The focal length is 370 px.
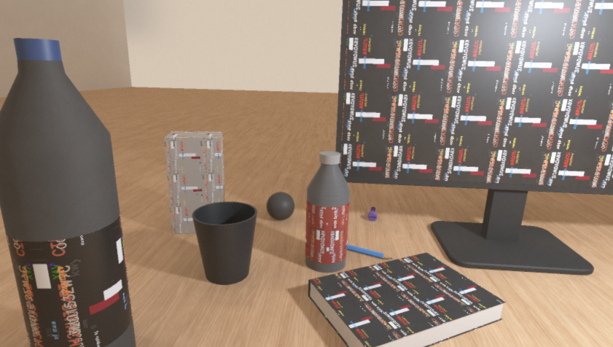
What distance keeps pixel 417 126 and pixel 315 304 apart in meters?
0.324

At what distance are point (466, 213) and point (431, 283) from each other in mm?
373

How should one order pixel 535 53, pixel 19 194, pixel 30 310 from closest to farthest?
pixel 19 194 < pixel 30 310 < pixel 535 53

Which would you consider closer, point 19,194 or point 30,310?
point 19,194

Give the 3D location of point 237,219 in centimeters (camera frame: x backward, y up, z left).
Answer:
(-56.3, -7.0, 10.6)

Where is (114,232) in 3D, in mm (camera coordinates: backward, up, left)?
(-339, -55, 176)

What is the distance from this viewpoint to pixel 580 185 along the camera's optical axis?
608 millimetres

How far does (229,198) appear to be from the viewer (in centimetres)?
85.9

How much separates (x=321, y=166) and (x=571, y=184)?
421 millimetres

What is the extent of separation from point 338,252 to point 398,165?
18.5cm

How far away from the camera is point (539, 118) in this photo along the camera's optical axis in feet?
1.921

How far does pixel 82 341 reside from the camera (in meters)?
0.329

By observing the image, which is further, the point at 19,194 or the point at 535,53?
the point at 535,53

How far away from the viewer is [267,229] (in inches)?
27.57

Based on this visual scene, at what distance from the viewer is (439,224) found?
2.349 ft

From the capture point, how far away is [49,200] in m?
0.290

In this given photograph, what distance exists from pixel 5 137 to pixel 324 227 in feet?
1.235

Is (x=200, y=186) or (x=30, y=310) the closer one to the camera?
(x=30, y=310)

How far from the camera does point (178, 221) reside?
664 millimetres

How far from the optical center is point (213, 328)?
0.431m

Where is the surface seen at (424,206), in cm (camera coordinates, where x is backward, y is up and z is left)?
(-84.0, -7.5, -26.8)

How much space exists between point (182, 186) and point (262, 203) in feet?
0.740

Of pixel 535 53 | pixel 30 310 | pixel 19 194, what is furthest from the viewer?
pixel 535 53
